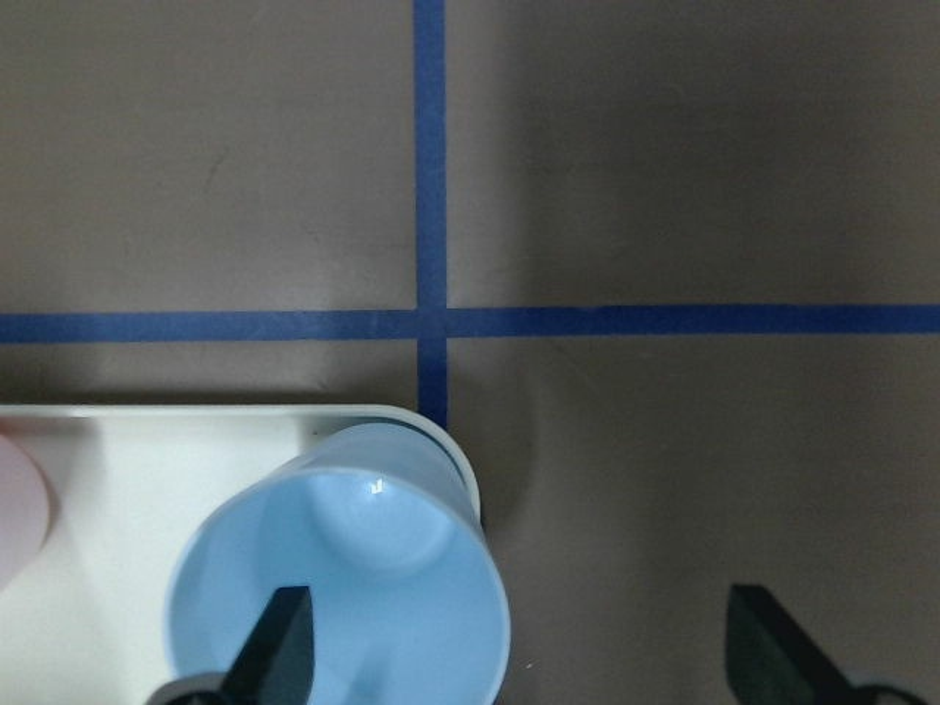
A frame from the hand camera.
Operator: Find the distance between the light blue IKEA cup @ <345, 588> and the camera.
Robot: 22.4 centimetres
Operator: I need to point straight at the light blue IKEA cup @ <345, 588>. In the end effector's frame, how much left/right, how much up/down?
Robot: 5.5 centimetres left, 2.6 centimetres down
